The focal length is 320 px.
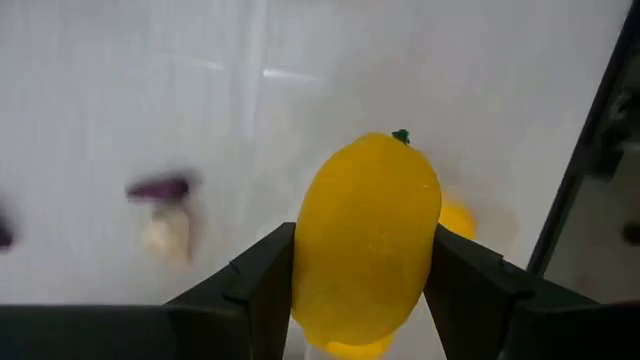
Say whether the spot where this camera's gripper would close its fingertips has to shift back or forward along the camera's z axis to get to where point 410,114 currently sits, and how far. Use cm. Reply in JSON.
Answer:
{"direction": "forward", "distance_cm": 14.9}

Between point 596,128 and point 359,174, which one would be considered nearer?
point 359,174

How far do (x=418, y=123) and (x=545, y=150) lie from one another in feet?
0.347

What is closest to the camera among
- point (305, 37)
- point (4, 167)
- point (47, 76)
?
point (305, 37)

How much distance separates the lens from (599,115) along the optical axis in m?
0.248

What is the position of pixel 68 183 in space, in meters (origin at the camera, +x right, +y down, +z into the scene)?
(-0.237, -0.001, 0.299)

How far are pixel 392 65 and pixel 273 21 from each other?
96 mm

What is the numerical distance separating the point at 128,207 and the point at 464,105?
1.017 ft

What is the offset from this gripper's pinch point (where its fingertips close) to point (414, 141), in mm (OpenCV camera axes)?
(65, -54, 156)

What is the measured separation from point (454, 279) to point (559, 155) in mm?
248

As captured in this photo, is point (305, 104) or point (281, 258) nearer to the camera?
point (281, 258)

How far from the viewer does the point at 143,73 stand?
26.1cm

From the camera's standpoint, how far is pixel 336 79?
9.97 inches

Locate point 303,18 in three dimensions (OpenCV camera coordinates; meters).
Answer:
(-0.014, -0.123, 0.240)

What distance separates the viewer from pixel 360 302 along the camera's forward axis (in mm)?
87

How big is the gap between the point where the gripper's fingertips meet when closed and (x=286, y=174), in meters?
0.180

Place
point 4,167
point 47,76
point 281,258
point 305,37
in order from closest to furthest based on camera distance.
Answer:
point 281,258, point 305,37, point 47,76, point 4,167

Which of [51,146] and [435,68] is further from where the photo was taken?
[51,146]

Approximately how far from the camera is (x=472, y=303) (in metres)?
0.070

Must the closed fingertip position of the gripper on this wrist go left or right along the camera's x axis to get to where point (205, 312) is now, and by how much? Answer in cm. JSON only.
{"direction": "left", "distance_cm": 2.5}

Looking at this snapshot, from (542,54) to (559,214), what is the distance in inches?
5.31

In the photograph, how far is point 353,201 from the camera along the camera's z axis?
8.7cm

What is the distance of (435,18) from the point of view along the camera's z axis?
0.234m

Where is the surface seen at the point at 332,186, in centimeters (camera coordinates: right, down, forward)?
(0.3, 0.1, 9.2)

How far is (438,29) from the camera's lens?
23.6cm

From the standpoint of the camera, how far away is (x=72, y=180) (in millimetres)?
297

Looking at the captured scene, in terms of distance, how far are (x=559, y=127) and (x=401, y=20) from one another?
15.1 centimetres
